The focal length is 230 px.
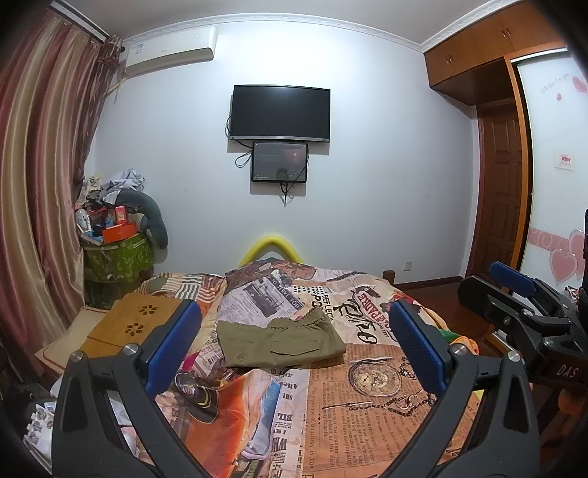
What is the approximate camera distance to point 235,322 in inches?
27.50

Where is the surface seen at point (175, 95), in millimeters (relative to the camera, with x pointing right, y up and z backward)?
(-968, 1138, -1366)

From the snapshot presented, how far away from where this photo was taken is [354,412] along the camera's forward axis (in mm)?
315

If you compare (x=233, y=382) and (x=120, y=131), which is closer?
(x=233, y=382)

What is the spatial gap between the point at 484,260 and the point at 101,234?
3350 millimetres

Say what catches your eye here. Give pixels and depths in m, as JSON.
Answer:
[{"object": "smaller screen", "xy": [280, 161], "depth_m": 1.532}, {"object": "yellow foam tube", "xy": [270, 241], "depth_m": 1.707}, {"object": "dark television", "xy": [280, 111], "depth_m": 1.450}, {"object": "bamboo lap desk", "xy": [136, 320], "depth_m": 0.640}, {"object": "quilt", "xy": [367, 397], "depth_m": 0.361}, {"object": "green fabric bin", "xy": [117, 257], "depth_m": 1.147}]

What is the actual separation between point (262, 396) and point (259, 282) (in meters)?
0.517

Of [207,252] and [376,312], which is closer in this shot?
[376,312]

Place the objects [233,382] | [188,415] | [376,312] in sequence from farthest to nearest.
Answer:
[376,312], [233,382], [188,415]

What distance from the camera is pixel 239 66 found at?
4.512 feet

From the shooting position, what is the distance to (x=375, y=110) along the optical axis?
5.209 ft

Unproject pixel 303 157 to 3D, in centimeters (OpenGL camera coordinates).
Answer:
(5.3, 56.6, -154.8)

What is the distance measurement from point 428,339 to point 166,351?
118mm

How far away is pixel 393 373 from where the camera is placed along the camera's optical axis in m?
0.435

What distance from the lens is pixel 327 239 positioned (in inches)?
70.54

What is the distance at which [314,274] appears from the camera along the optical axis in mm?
986

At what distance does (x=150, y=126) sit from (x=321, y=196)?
1524mm

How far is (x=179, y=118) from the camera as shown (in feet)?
4.663
